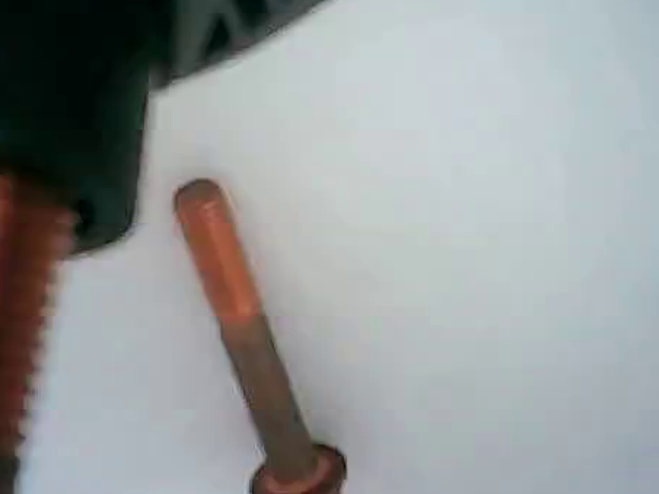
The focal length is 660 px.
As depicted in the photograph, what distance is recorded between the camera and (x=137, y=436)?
233 mm

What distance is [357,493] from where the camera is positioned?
9.23 inches

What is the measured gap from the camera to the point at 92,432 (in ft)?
0.76

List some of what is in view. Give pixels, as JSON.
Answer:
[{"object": "black sleeve", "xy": [13, 82]}]

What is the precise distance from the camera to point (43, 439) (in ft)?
0.75

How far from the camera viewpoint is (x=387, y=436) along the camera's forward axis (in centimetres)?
23.9

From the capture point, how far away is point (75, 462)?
0.23 m

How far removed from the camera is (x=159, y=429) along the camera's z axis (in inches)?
9.24

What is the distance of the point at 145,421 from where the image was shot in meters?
0.23
